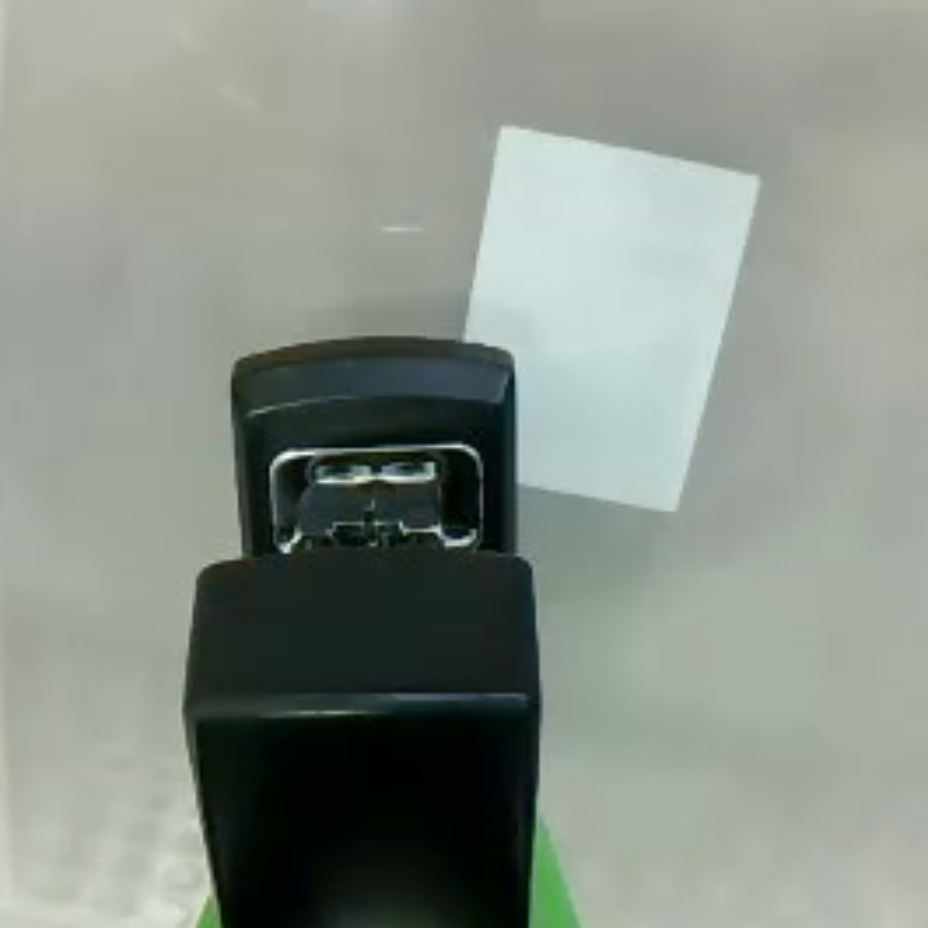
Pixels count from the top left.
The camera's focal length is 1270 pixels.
A vertical line starts at the photo's centre and slides sideways. To reach a side edge without ever crossing the flat white paper label at (618, 320), which way should it slide, left or right?
left

Tapping the flat white paper label at (618, 320) on its right edge sends it which way, away from the centre or toward the centre of the image?
toward the centre

Subtracting the camera distance of the flat white paper label at (618, 320) from that of the stapler at (372, 828), is the result positive or negative?
negative

A laser rangefinder at the camera fires one pulse that strikes both the stapler at (372, 828) and the flat white paper label at (618, 320). Does the reflection off the stapler at (372, 828) come back later?
no

